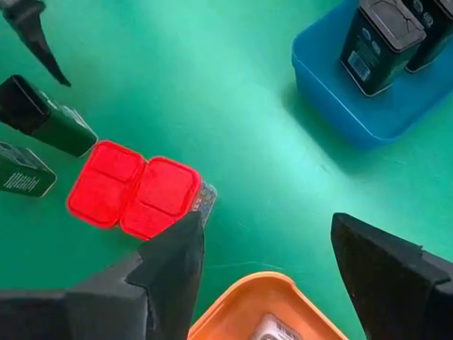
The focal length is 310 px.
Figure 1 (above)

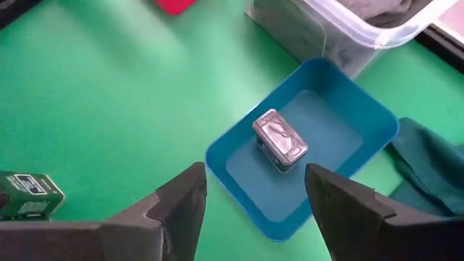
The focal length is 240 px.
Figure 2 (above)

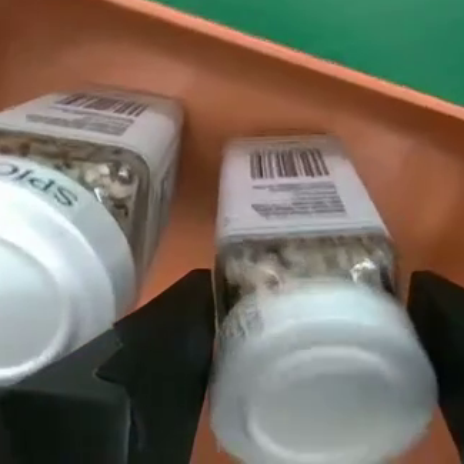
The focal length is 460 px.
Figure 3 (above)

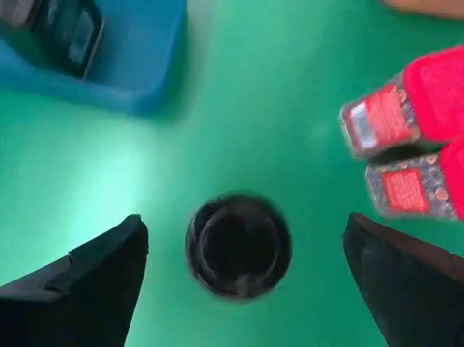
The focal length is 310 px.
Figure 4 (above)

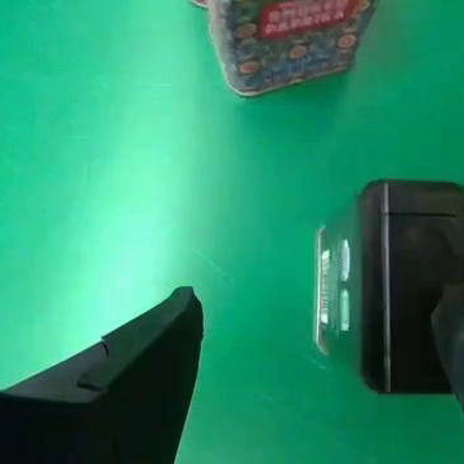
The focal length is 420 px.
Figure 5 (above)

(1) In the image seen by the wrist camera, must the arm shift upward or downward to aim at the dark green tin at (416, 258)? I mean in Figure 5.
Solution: Up
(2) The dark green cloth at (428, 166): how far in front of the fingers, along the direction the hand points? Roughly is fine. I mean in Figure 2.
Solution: 14 centimeters
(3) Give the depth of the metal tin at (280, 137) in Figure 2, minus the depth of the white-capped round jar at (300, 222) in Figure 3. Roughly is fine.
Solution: 14 centimeters
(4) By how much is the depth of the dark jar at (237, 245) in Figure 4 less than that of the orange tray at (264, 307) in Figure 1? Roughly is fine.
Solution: 16 centimeters
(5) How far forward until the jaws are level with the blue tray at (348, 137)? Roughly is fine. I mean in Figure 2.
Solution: 19 centimeters
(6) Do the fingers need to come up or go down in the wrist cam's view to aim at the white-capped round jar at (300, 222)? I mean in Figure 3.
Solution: Up
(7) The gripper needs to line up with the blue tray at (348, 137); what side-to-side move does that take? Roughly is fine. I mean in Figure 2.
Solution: Right by 14 centimeters
